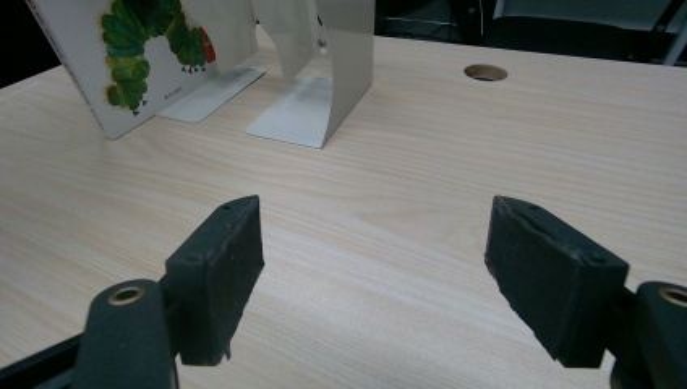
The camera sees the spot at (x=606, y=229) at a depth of 229mm.
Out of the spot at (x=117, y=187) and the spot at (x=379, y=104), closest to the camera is the spot at (x=117, y=187).
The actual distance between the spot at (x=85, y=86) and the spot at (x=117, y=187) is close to 95mm.
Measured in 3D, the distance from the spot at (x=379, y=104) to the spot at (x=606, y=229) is 223mm.
